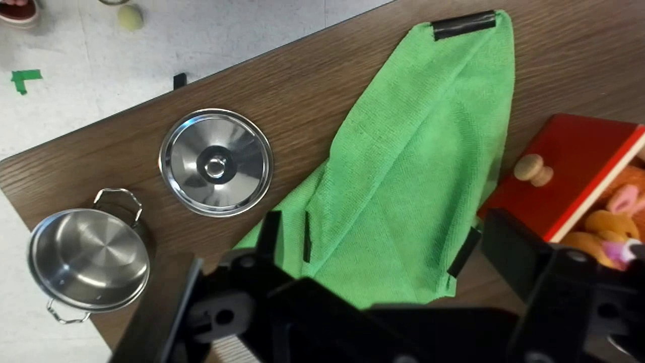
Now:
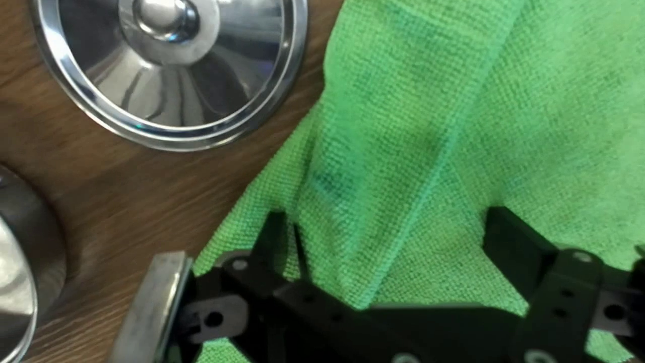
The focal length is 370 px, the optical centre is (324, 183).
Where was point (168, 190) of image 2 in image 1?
[204, 231]
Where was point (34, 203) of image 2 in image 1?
[143, 230]
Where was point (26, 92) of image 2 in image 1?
[150, 185]
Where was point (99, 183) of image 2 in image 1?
[173, 225]
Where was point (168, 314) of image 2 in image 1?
on the gripper
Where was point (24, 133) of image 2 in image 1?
[144, 201]
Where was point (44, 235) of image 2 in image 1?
[148, 246]
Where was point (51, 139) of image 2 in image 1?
[156, 205]
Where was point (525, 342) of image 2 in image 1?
on the gripper
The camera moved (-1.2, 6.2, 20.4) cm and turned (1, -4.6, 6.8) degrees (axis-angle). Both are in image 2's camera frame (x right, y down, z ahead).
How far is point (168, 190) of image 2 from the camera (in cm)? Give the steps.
Same point in image 1: (204, 231)
Lens distortion: small
With the camera's turn undone = (204, 231) rotated by (-1, 4.6, -6.8) degrees = (242, 248)
Parallax in x = 242 - 168 = 74 px
Pixels from centre = 242 - 324 = -82 px
Depth = (focal length * move right - pixels from centre * move ahead) / parallax = (370 * (-1.2) - (-82) * 20.4) / 74 = (-444 - (-1672.8)) / 74 = 1228.8 / 74 = 16.6 cm
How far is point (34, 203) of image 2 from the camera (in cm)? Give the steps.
Same point in image 1: (143, 230)
Lens distortion: small
With the camera's turn undone = (143, 230) rotated by (-1, 4.6, -6.8) degrees = (185, 254)
Parallax in x = 185 - 34 = 151 px
Pixels from centre = 185 - 324 = -139 px
Depth = (focal length * move right - pixels from centre * move ahead) / parallax = (370 * (-1.2) - (-139) * 20.4) / 151 = (-444 - (-2835.6)) / 151 = 2391.6 / 151 = 15.8 cm
